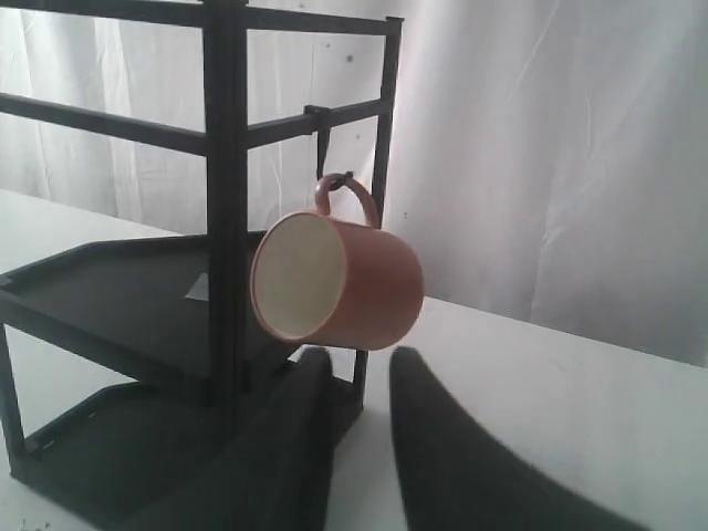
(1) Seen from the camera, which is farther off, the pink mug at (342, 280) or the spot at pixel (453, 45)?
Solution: The spot at pixel (453, 45), by depth.
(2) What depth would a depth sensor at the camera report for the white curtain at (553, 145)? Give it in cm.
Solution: The camera is 79.6 centimetres from the white curtain at (553, 145).
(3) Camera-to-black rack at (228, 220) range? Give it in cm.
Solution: About 29.4 centimetres from the camera.
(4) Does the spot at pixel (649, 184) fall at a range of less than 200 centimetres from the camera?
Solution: Yes.
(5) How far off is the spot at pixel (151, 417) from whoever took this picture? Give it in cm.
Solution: About 52.2 centimetres from the camera.
